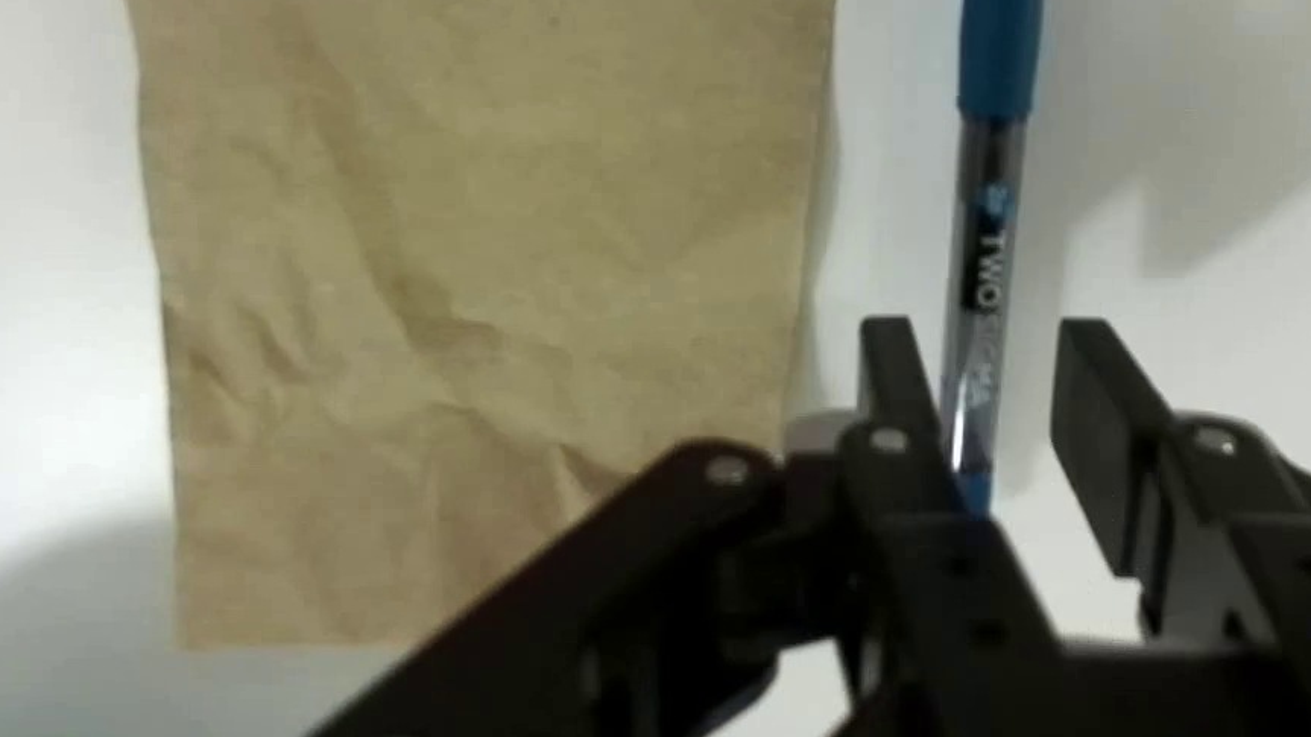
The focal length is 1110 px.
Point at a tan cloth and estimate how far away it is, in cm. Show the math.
Pixel: (483, 101)
Opposite edges: (146, 183), (816, 183)
Size in pixels = 816 - 146 = 670 px
Actual size ≈ 10.5 cm
Distance from the camera = focal length * actual size / size in pixels = 1110 * 10.5 / 670 = 17.4 cm
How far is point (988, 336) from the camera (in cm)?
18.7
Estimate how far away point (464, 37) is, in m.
0.17
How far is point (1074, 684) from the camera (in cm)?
8.1
